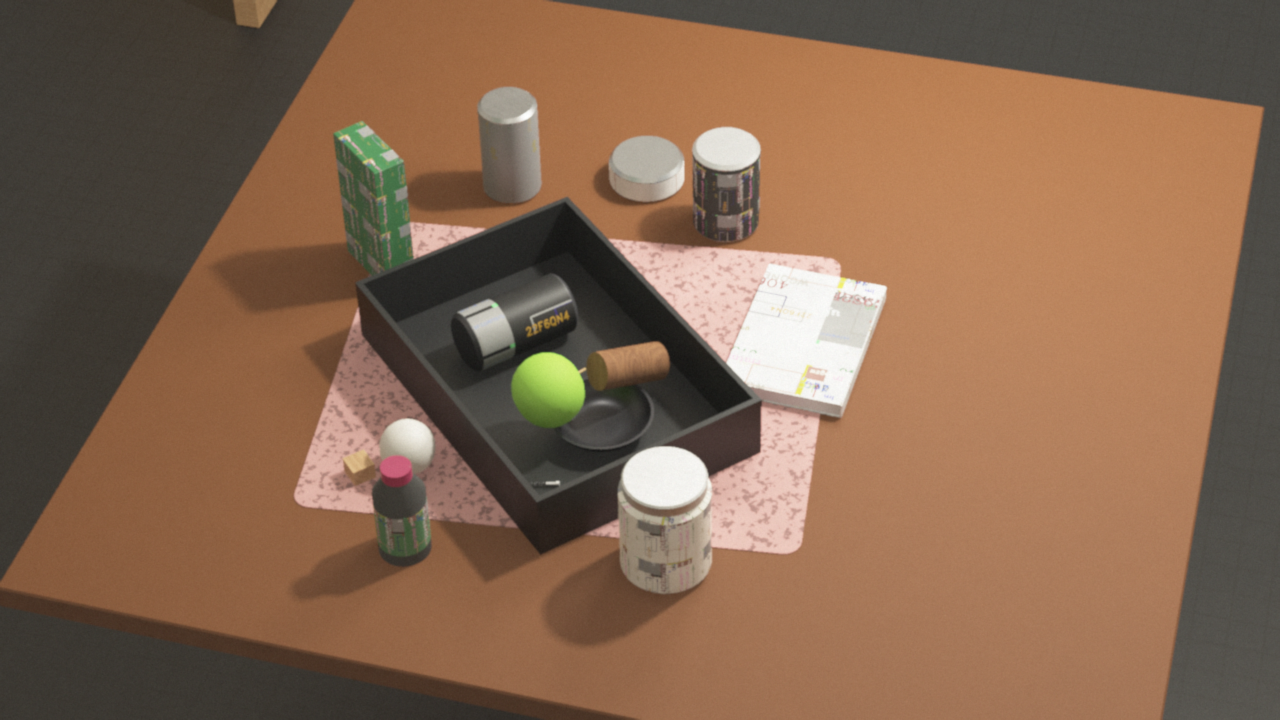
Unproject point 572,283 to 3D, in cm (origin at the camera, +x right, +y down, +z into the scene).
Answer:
(-7.4, -8.4, 282.9)

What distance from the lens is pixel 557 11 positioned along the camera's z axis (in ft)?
10.520

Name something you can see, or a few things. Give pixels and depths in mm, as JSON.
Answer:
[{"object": "box", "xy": [373, 199], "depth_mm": 2747}, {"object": "bowl", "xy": [609, 418], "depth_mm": 2669}]

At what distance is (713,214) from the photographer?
2852 mm

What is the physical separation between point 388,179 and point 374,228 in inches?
2.86

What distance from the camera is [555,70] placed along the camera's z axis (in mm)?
3118

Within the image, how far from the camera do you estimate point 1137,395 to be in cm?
269.1

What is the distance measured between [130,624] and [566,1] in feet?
6.527

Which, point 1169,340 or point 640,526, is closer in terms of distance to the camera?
point 640,526

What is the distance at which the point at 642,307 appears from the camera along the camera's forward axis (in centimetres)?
274.5

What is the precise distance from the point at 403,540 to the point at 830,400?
1.549 feet

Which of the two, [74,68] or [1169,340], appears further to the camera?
[74,68]

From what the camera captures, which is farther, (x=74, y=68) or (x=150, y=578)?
(x=74, y=68)

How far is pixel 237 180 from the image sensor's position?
12.931ft

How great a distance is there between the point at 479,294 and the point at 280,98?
1373 mm

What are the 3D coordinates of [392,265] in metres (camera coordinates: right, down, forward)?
(-0.268, -0.102, 2.808)

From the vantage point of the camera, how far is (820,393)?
8.773ft

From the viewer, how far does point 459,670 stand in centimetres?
243.7
